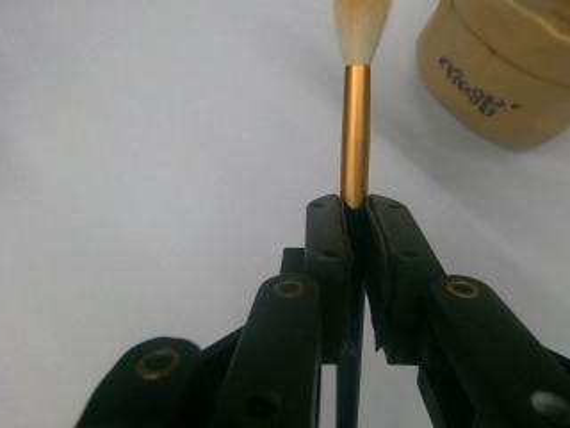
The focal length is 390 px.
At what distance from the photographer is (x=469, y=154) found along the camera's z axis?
0.591ft

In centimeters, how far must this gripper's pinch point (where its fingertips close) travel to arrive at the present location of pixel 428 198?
8.6

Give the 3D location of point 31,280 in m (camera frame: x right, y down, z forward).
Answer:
(-0.133, 0.035, 0.216)

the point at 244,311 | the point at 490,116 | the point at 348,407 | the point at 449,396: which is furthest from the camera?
the point at 244,311

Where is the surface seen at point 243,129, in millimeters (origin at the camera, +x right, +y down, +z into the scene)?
(-22, -45, 210)

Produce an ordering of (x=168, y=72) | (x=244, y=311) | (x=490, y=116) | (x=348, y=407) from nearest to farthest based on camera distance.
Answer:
1. (x=348, y=407)
2. (x=490, y=116)
3. (x=244, y=311)
4. (x=168, y=72)

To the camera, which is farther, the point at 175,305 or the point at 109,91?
the point at 109,91

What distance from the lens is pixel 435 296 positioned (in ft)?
0.22

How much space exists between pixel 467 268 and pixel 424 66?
0.10 meters

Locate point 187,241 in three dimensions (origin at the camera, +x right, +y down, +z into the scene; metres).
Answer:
(-0.049, 0.014, 0.202)

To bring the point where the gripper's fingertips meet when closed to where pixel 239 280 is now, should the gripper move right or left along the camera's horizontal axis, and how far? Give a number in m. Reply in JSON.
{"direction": "left", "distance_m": 0.041}

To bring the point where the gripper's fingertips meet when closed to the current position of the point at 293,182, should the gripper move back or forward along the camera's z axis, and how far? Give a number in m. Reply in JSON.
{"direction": "forward", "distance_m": 0.086}

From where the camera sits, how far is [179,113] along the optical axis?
220 mm

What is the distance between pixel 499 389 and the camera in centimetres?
4.7

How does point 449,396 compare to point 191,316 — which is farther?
point 191,316

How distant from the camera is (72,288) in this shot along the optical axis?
210 millimetres

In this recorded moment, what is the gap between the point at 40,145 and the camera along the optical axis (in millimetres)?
235

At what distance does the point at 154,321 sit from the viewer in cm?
19.6

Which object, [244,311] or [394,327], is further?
[244,311]

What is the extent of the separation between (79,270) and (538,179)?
23.3cm

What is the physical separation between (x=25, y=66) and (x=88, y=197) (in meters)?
0.10

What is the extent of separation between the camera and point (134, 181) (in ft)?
0.71

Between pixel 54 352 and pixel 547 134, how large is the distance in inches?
9.95

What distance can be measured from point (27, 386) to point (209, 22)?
0.22m

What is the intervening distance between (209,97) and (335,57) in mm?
73

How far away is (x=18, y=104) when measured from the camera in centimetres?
24.5

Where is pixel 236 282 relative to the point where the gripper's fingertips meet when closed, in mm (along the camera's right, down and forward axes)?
(-42, 27, 81)
